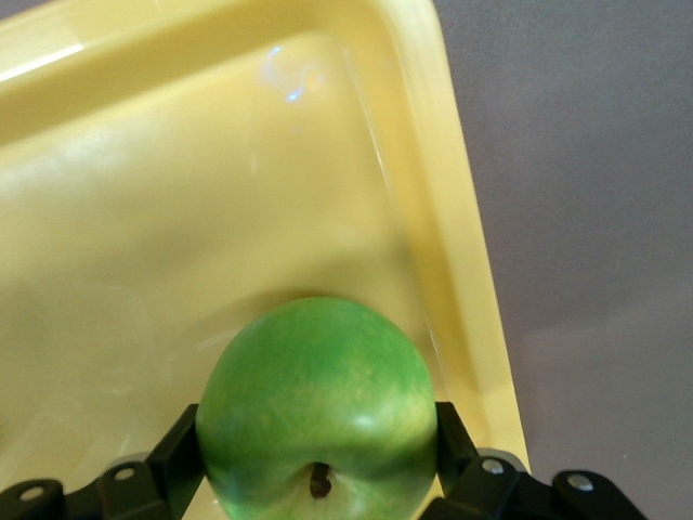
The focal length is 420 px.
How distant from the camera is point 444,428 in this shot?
12.9cm

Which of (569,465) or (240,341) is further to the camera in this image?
(569,465)

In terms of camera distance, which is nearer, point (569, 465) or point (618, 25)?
point (618, 25)

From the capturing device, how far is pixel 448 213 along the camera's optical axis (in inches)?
5.31

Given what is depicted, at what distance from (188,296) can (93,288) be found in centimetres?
3.7

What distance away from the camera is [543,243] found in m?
0.18

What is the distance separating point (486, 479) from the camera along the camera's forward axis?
10.2cm

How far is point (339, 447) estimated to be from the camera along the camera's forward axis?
0.11m

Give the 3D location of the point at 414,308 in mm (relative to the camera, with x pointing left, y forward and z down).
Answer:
(-28, 178, 20)

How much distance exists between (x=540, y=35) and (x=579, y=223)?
7.5 cm

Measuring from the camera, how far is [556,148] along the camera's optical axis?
0.523ft

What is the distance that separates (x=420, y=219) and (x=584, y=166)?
73 millimetres

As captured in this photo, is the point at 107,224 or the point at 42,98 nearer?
the point at 42,98

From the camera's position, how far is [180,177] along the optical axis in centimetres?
15.0

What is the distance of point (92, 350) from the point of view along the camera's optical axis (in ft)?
0.58

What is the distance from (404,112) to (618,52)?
0.09m

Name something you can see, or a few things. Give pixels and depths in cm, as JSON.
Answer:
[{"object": "green apple", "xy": [321, 401], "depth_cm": 11.3}]

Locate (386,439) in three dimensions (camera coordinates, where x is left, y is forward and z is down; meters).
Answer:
(-0.010, 0.115, 0.049)
